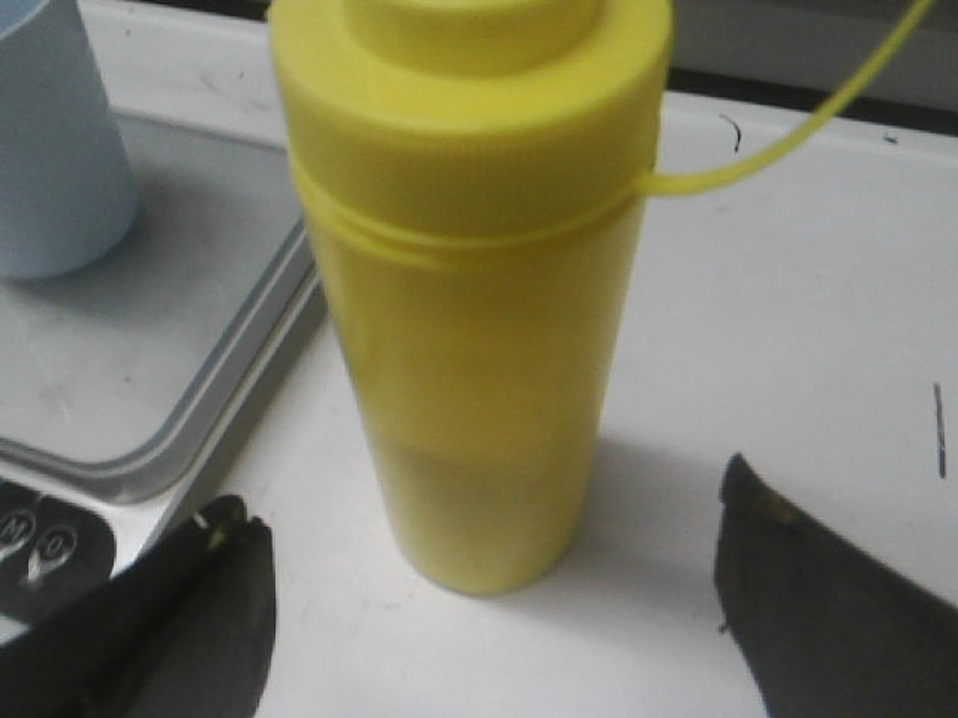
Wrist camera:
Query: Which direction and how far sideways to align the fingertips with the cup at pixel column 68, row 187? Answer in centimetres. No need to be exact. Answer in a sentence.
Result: The left/right displacement of the cup at pixel column 68, row 187 relative to the tool tip is 13 cm left.
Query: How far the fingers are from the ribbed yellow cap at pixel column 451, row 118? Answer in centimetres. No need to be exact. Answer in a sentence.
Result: Measured from the fingertips, the ribbed yellow cap at pixel column 451, row 118 is 6 cm away.
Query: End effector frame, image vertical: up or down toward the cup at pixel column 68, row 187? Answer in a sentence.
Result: Per the wrist feed, pointing the jaws at the cup at pixel column 68, row 187 needs a move up.
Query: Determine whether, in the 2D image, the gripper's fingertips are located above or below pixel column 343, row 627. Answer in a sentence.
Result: The gripper's fingertips appear above pixel column 343, row 627 in the 2D image.
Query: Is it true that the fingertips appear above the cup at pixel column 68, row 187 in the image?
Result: No.
